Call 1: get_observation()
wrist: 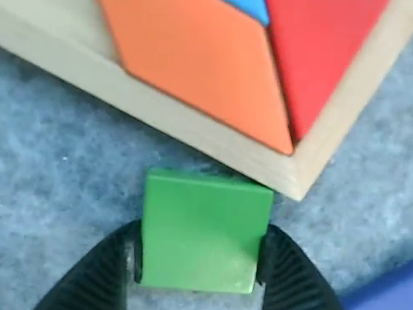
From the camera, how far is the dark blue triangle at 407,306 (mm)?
116 millimetres
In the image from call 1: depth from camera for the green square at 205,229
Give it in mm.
105 millimetres
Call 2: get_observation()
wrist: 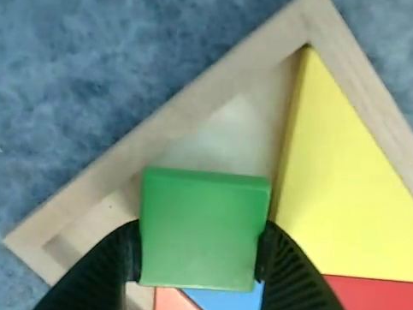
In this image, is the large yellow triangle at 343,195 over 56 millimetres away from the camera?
Yes
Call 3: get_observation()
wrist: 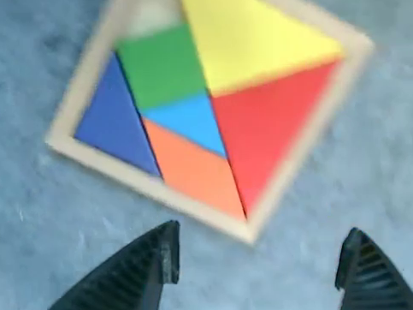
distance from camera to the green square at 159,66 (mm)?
185 millimetres
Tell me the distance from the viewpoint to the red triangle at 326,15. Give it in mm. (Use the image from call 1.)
91 millimetres
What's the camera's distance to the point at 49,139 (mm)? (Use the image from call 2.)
119 millimetres
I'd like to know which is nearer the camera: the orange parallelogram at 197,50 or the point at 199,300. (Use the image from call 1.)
The orange parallelogram at 197,50
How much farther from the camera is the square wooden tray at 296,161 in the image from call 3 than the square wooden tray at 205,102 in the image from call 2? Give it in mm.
88 millimetres
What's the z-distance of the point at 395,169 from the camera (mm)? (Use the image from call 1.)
113 millimetres
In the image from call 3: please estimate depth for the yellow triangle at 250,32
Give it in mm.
182 millimetres
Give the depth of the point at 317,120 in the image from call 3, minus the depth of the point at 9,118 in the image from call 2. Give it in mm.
75 millimetres
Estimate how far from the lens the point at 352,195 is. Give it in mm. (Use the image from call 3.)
209 millimetres
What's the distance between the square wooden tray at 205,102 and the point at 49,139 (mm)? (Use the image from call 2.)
50 millimetres
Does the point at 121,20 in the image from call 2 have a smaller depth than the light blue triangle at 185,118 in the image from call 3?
Yes
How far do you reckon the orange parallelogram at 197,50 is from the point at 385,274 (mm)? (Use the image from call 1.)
90 millimetres
